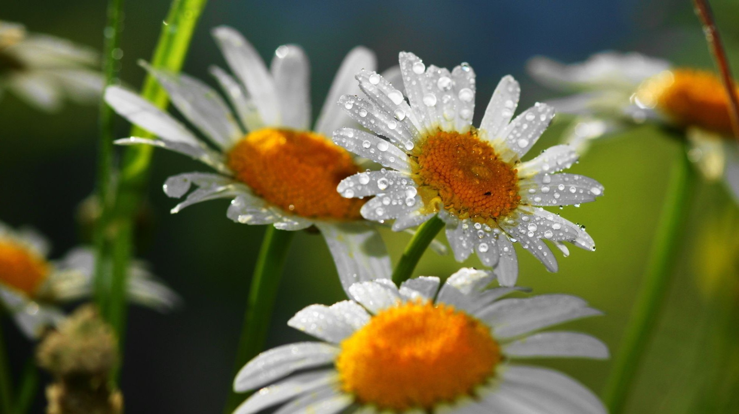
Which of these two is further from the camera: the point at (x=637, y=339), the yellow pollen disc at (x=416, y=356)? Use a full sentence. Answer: Checking the point at (x=637, y=339) against the yellow pollen disc at (x=416, y=356), the farther from the camera turns out to be the point at (x=637, y=339).
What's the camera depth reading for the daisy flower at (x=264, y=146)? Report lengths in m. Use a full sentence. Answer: The depth at the daisy flower at (x=264, y=146) is 0.129 m.
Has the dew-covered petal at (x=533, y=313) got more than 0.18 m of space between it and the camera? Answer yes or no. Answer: no
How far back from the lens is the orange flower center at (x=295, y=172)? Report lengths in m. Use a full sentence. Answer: Looking through the camera, the orange flower center at (x=295, y=172) is about 0.125 m away.
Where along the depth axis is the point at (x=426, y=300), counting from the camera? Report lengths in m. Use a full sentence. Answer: The distance between the lens and the point at (x=426, y=300) is 0.107 m.
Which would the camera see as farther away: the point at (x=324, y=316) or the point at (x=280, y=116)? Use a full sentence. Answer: For the point at (x=324, y=316) versus the point at (x=280, y=116), the deeper object is the point at (x=280, y=116).
